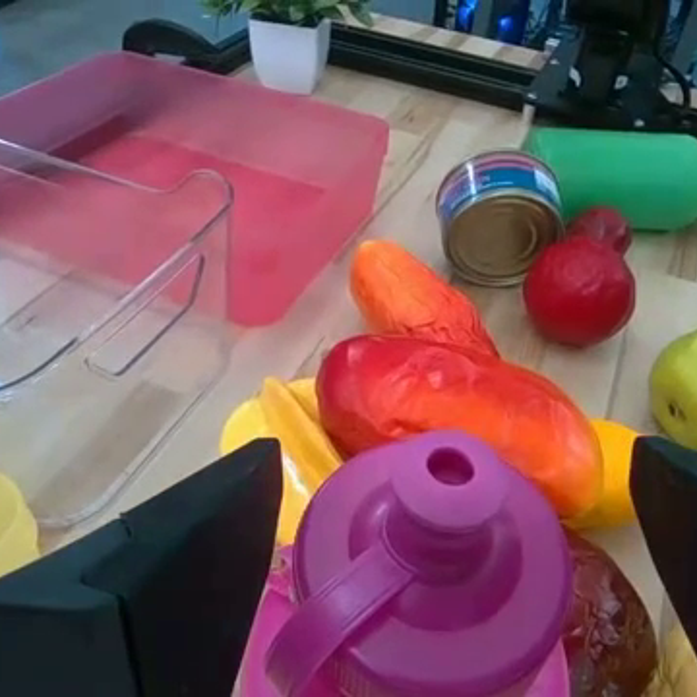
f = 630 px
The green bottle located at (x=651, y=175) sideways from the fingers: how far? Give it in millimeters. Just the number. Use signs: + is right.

167

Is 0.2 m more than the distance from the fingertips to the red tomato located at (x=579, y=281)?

No

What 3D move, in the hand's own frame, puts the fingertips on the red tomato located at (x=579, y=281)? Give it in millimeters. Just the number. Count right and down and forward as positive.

(89, 29, 264)

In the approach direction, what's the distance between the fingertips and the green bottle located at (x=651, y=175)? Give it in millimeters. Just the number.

381

